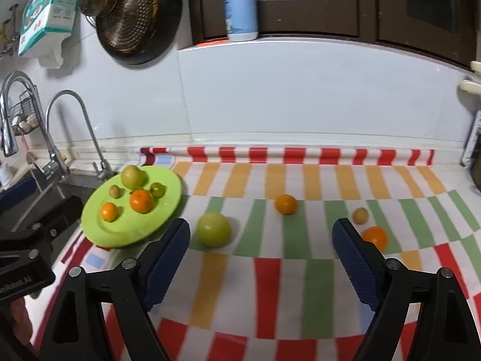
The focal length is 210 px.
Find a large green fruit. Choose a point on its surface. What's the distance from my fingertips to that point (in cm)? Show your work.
Where the fingertips would meet: pixel (262, 219), depth ≈ 12.9 cm
Large green fruit: pixel (213, 228), depth ≈ 26.1 cm
Ahead = object depth − fingertip depth = 26.1 − 12.9 = 13.2 cm
Right of the fingertips ≈ -6.3 cm
Down from the fingertips ≈ 5.2 cm
Total distance = √(ahead² + right² + down²) = √(13.2² + (-6.3)² + 5.2²) = 15.5 cm
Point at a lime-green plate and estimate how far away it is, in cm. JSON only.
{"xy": [120, 233], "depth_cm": 27.7}
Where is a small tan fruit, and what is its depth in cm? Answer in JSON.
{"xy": [360, 216], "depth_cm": 28.6}
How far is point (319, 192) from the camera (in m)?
0.361
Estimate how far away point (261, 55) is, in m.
0.351
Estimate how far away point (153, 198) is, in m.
0.353
